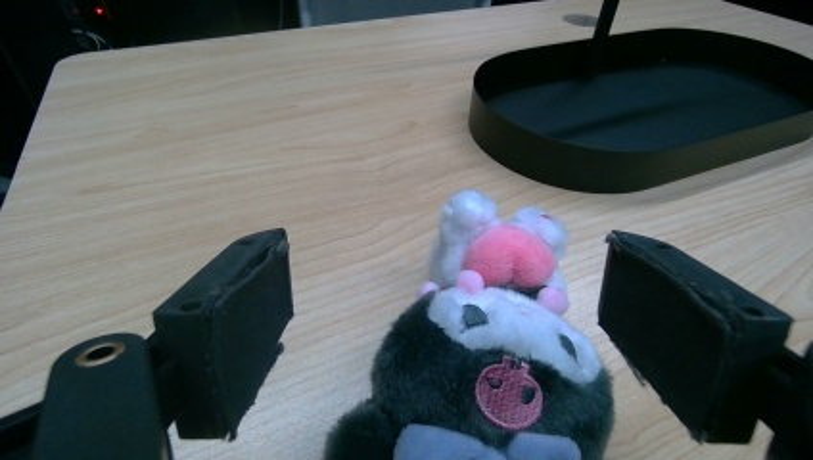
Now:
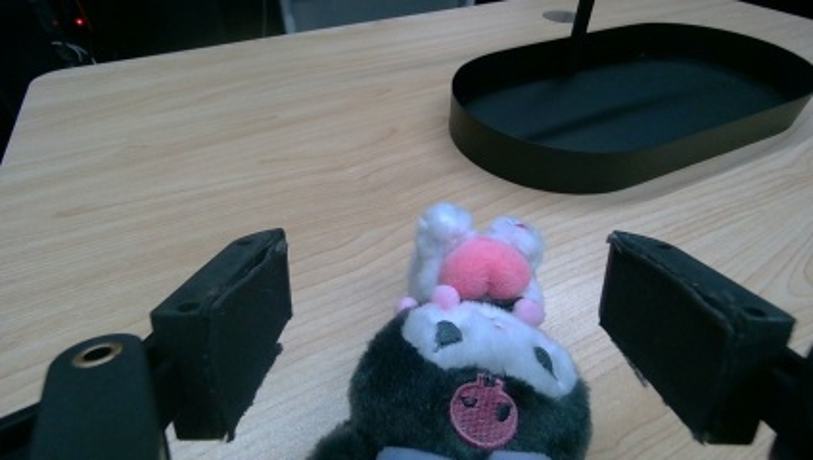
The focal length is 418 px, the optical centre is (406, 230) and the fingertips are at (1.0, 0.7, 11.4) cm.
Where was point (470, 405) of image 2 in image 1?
[496, 386]
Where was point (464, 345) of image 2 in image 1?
[491, 328]
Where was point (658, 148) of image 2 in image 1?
[680, 150]
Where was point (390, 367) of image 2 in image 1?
[416, 346]
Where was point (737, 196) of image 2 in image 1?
[757, 202]
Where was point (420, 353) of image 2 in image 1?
[447, 334]
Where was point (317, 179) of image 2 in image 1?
[336, 167]
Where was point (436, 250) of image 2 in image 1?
[460, 236]
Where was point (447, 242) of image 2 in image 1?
[472, 229]
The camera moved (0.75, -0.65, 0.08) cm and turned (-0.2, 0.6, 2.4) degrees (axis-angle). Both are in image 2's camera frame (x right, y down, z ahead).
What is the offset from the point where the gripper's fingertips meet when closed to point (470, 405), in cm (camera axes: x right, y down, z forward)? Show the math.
In image 1: (496, 386)
Lens distortion: small
With the camera's turn undone = (496, 386) rotated by (0.2, -0.6, -2.4) degrees = (498, 380)
Shift in x = 498 - 470 = 28 px
Pixels from centre = 498 - 406 = 92 px
Depth = (focal length * move right - pixels from centre * move ahead) / shift = (418 * 0.75 - 92 * 0.08) / 28 = (313.5 - 7.36) / 28 = 306.14 / 28 = 10.9 cm
Right of the camera = (x - centre x) * depth / focal length = (470 - 406) * 10.9 / 418 = 1.7 cm
Down from the camera = (y - centre y) * depth / focal length = (405 - 230) * 10.9 / 418 = 4.6 cm
Offset = (right, down, depth) - fingertips = (1.7, 4.6, 10.9) - (1.0, 0.7, 11.4) = (0.7, 3.9, -0.5) cm
Would the fingertips close on that exact spot? no
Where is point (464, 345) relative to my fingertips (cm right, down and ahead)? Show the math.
In image 1: (491, 328)
Lens distortion: small
With the camera's turn undone = (491, 328) rotated by (0.2, -0.6, -2.4) degrees = (490, 323)
Shift in x = 490 - 464 = 26 px
Pixels from centre = 490 - 406 = 84 px
Depth = (focal length * move right - pixels from centre * move ahead) / shift = (418 * 0.75 - 84 * 0.08) / 26 = (313.5 - 6.72) / 26 = 306.78 / 26 = 11.8 cm
Right of the camera = (x - centre x) * depth / focal length = (464 - 406) * 11.8 / 418 = 1.6 cm
Down from the camera = (y - centre y) * depth / focal length = (345 - 230) * 11.8 / 418 = 3.2 cm
Offset = (right, down, depth) - fingertips = (1.6, 3.2, 11.8) - (1.0, 0.7, 11.4) = (0.6, 2.5, 0.4) cm
Would the fingertips close on that exact spot? no
